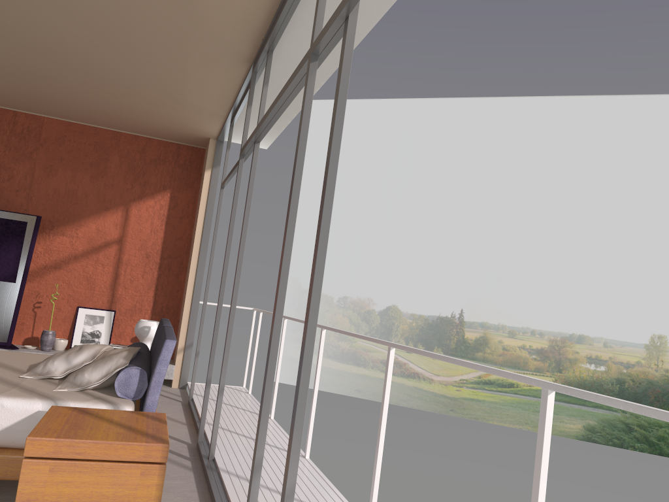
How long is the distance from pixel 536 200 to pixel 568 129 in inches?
116

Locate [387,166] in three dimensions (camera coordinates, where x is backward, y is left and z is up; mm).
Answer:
(-24575, -2258, 3589)

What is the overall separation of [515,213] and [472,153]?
302cm

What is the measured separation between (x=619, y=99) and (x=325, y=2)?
72.5 feet

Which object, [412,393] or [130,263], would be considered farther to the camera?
[412,393]

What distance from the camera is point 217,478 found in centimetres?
371

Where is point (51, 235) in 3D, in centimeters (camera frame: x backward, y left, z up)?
(-730, 357, 19)

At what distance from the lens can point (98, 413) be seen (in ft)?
9.46

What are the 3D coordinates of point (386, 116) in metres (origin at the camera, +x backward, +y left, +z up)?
(-24.91, -2.23, 5.77)

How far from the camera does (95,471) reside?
2.40 meters

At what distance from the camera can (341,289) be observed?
80.7 feet

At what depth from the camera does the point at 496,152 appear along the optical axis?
22962 mm

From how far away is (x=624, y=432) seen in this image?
20017 mm

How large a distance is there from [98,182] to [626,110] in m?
20.1

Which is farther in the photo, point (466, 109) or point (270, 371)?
point (466, 109)

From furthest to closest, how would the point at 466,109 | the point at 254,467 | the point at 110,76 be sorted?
the point at 466,109, the point at 110,76, the point at 254,467

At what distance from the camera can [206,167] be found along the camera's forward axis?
736cm

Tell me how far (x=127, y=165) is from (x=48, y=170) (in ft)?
3.14

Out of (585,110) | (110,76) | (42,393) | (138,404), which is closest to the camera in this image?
(42,393)

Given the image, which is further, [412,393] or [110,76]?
[412,393]

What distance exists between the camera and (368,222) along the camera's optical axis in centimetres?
2457

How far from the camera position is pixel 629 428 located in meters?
20.0

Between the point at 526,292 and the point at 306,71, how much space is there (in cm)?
2063
